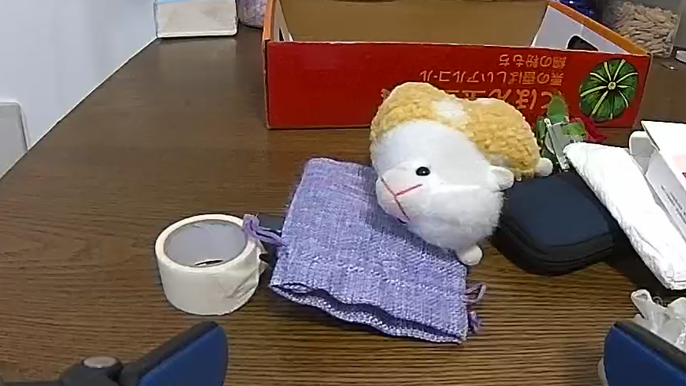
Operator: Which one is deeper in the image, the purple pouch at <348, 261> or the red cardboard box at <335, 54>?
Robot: the red cardboard box
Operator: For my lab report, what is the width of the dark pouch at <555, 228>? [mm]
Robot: about 66 millimeters
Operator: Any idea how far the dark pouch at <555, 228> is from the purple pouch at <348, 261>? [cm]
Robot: about 11.3 centimeters
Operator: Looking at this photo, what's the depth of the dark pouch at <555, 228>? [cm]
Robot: about 30.9 centimeters
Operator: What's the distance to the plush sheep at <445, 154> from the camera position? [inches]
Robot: about 11.4 inches
